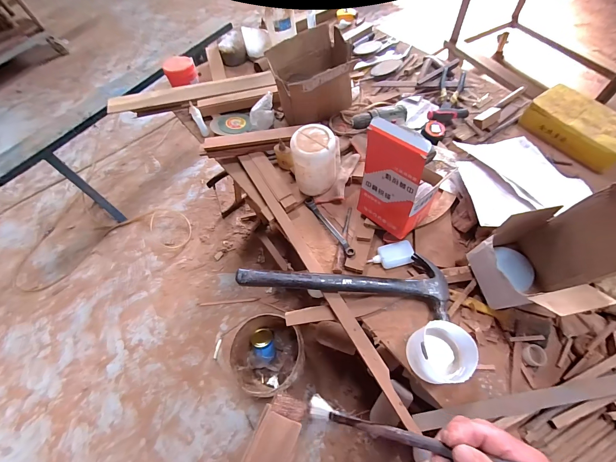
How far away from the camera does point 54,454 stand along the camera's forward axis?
1073 mm

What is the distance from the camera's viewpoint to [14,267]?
1496 millimetres

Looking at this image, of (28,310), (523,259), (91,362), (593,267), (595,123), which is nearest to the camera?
(593,267)

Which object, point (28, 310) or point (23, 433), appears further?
point (28, 310)

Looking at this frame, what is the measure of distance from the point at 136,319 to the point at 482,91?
160.2 cm

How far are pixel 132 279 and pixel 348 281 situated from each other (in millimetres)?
1296

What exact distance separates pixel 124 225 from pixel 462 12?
2.190m

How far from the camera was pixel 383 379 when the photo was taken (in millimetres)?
486

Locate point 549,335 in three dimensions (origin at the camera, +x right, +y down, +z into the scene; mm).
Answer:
(443, 191, 528)

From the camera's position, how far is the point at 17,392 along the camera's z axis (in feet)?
3.885

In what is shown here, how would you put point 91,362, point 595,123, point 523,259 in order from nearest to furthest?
point 523,259 < point 595,123 < point 91,362

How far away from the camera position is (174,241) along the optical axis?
4.994 ft

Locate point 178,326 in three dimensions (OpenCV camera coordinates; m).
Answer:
(-0.584, 0.429, 1.293)

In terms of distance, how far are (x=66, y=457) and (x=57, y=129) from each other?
4.495 ft

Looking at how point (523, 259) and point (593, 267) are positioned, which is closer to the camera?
point (593, 267)

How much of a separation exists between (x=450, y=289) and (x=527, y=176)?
0.345 metres

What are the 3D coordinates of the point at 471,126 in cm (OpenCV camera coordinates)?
(44.0, -28.1, 77.6)

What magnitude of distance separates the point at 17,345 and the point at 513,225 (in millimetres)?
1926

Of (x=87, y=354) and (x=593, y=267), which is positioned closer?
(x=593, y=267)

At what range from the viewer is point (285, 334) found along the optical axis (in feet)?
3.898

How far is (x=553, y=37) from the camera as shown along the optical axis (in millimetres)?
1662

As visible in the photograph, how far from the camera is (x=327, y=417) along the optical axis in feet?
0.960

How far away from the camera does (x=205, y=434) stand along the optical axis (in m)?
1.089
